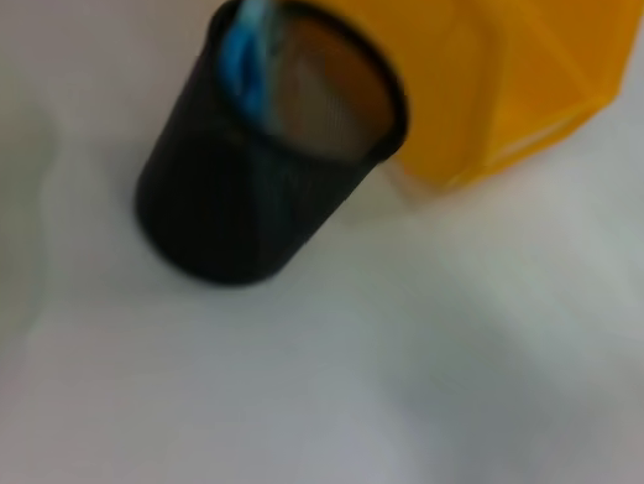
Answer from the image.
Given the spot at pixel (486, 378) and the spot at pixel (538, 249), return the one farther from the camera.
the spot at pixel (538, 249)
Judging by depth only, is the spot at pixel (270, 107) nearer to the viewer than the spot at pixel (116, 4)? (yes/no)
yes
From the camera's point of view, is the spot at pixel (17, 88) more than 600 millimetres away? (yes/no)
no
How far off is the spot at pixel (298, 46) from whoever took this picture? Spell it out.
three hundred ten millimetres
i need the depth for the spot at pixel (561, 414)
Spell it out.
three hundred ninety-two millimetres
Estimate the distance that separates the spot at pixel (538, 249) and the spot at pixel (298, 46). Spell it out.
two hundred fourteen millimetres
